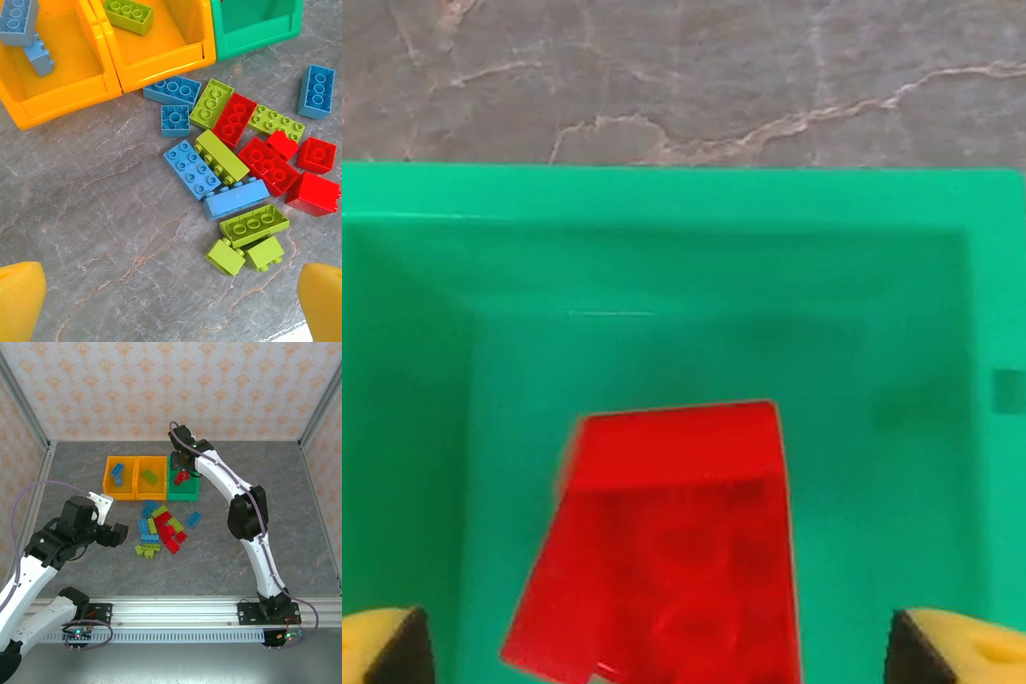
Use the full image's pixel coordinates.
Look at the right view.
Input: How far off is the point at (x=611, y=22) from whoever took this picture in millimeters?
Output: 220
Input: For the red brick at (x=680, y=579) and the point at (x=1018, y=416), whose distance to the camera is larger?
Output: red brick at (x=680, y=579)
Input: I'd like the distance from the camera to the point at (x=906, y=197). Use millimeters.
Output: 130
